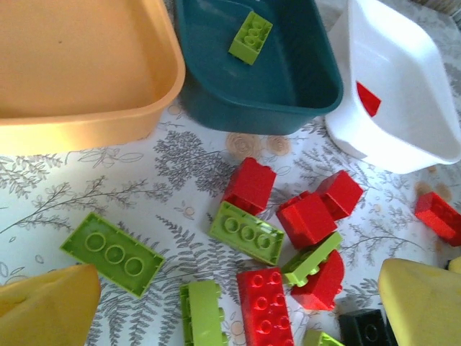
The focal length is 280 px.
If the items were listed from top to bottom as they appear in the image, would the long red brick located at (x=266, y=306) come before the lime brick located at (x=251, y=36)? No
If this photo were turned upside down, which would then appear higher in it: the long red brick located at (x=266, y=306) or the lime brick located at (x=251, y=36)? The long red brick
